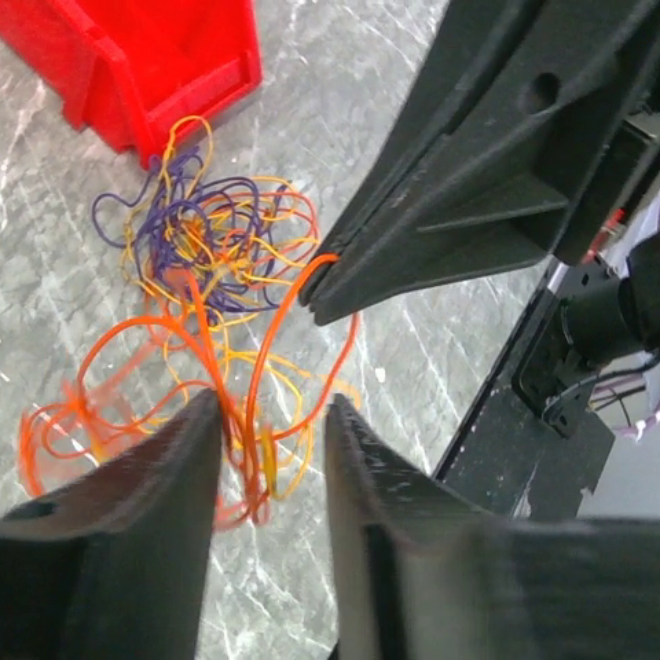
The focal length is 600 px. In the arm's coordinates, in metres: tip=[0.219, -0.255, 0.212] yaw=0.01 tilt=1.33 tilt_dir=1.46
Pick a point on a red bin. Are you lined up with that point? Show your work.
Red bin: at (147, 62)
Spot straight below the gripper: (115, 500)
Offset right in the picture ~ -0.021 m (measured parallel to the ground, though from here the point appears right of the landing spot)
Offset up in the picture ~ 0.288 m
Picture right, in the arm's axes = (cos(yaw), sin(yaw)) = (cos(0.01), sin(0.01)) = (1.000, 0.010)
Picture up, in the arm's axes = (-sin(yaw), cos(yaw)) = (-0.010, 1.000)
Move = offset right * picture right + offset up * picture up = -0.021 * (1.000, 0.010) + 0.288 * (-0.010, 1.000) = (-0.024, 0.288) m
Target = tip + move = (0.219, -0.255) + (-0.024, 0.288) = (0.195, 0.033) m
Distance to move = sqrt((-0.024)**2 + 0.288**2) = 0.289 m
Lined up (within 0.02 m)? 0.289 >= 0.02, so no
